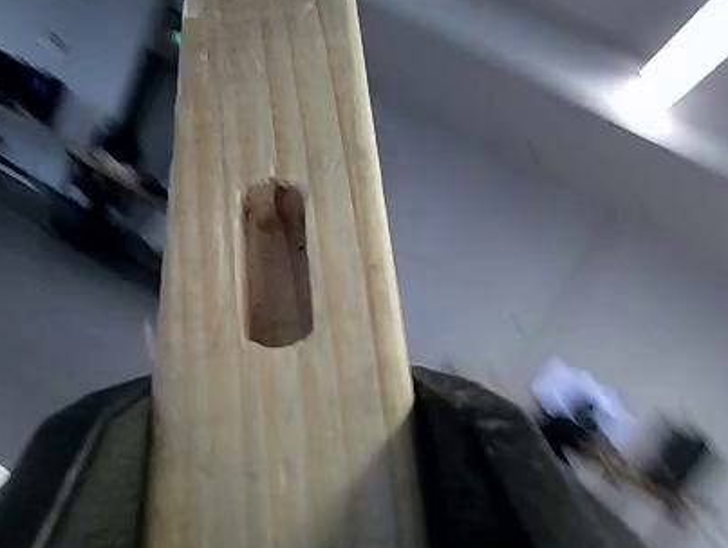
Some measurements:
Quick one: depth of point (129, 454) in inches?
2.7 in
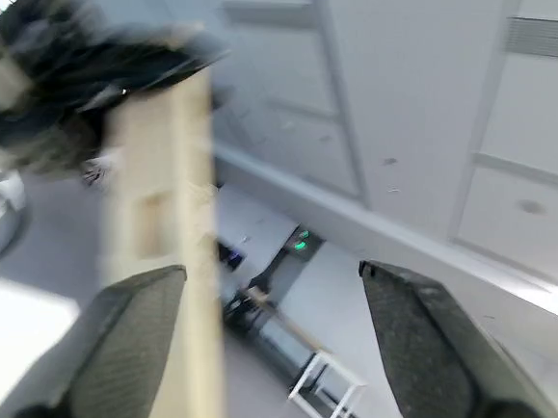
Quick one: depth of point (392, 363) in inches?
3.0 in
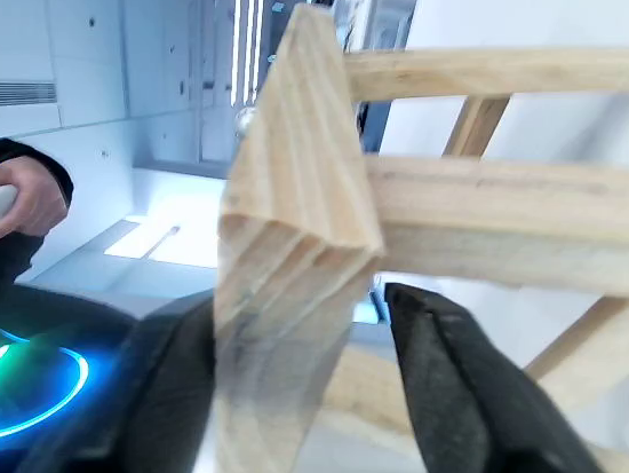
Quick one: depth of point (275, 123) in inches?
3.6 in
